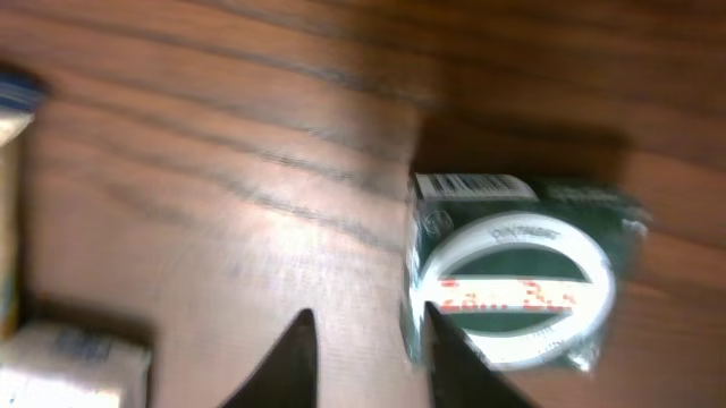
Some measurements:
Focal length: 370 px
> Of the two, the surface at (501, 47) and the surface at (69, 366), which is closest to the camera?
surface at (501, 47)
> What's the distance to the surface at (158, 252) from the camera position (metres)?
0.143
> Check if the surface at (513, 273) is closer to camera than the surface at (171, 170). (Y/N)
Y.
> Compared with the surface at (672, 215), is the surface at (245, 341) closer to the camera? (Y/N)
N.
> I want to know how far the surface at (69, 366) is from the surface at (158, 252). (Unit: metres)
0.058
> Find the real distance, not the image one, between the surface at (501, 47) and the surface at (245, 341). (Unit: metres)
0.149
